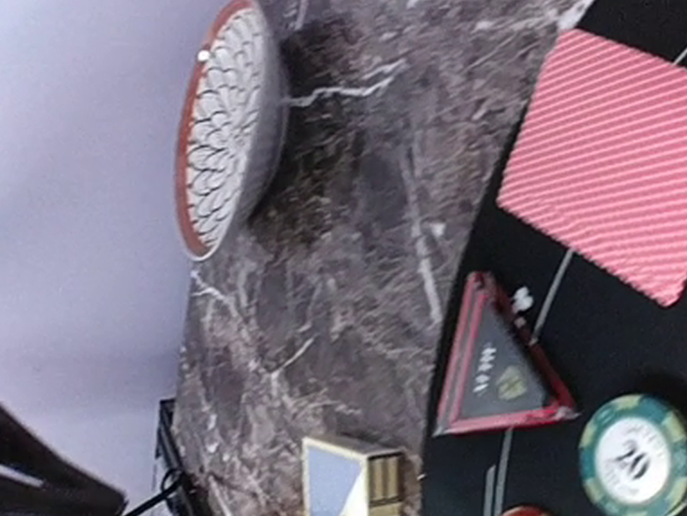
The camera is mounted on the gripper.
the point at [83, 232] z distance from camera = 589 millimeters
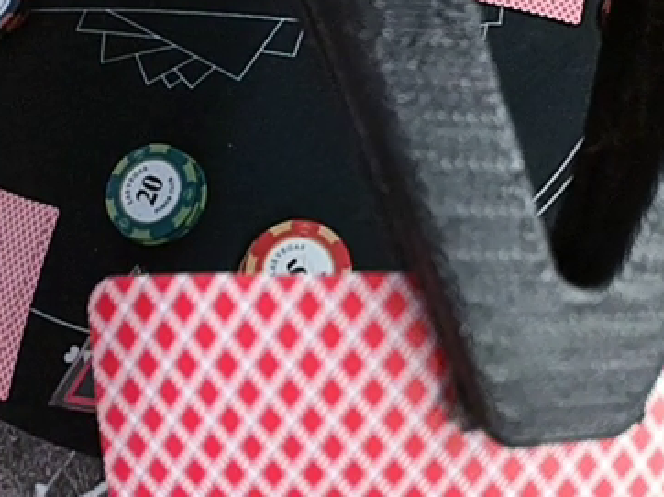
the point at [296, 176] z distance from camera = 255 millimeters
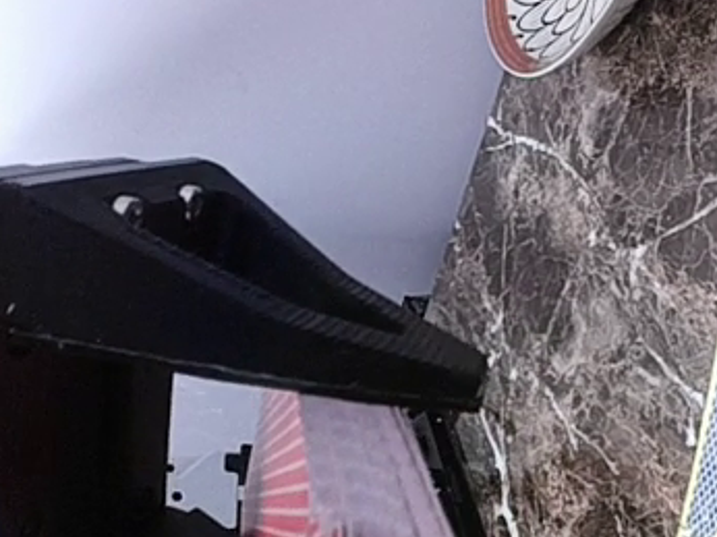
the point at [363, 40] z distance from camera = 508 millimeters
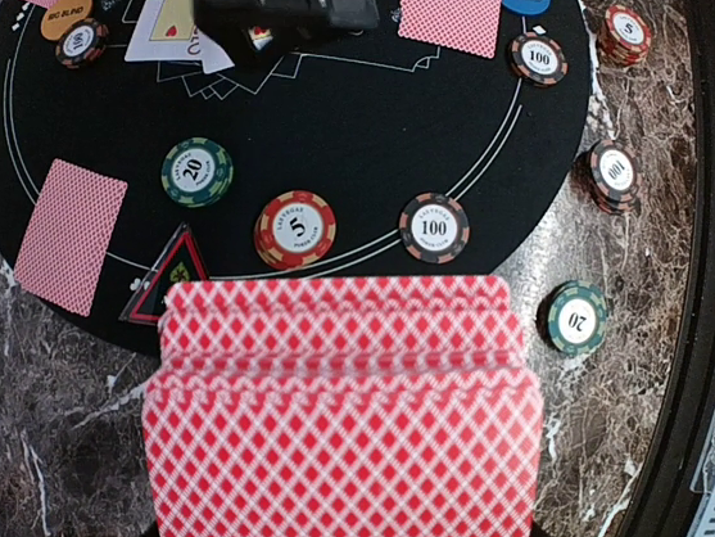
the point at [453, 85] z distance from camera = 254 millimeters
